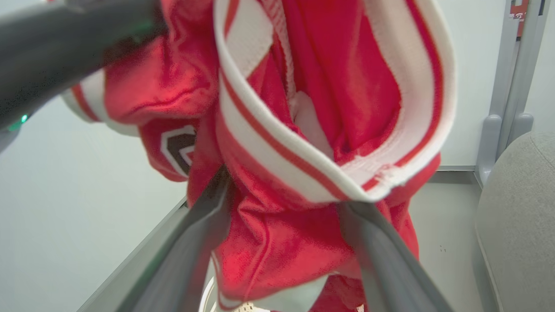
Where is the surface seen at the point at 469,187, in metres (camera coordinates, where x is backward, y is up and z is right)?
(-0.739, -0.095, 0.572)

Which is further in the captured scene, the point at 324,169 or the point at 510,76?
the point at 510,76

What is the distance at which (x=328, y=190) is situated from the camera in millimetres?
78

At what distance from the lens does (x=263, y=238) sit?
3.43 inches

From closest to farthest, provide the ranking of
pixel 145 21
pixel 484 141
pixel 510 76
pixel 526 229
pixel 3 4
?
pixel 145 21
pixel 526 229
pixel 3 4
pixel 510 76
pixel 484 141

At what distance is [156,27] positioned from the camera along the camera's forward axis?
67 millimetres

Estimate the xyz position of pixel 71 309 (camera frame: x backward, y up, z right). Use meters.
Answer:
(-0.571, -0.367, -0.491)

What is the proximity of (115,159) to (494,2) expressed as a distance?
986 millimetres

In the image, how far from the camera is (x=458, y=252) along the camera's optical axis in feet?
1.886

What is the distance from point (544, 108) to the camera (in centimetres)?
57.6

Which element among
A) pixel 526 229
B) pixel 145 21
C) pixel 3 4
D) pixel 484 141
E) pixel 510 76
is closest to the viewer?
pixel 145 21

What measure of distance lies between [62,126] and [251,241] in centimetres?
67.6

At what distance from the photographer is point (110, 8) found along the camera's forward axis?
0.059 metres

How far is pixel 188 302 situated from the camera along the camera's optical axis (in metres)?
0.063

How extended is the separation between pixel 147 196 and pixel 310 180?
81.0cm

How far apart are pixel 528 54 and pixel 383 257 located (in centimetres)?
75.7

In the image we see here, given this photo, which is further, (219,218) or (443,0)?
(443,0)

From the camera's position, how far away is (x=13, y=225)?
474mm

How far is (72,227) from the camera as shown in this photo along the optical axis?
576 mm

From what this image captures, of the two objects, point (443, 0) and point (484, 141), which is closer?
point (443, 0)

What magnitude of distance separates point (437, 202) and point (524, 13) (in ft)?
1.626

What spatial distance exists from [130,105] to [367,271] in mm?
83

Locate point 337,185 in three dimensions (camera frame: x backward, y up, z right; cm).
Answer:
(-7.6, -0.9, 1.8)
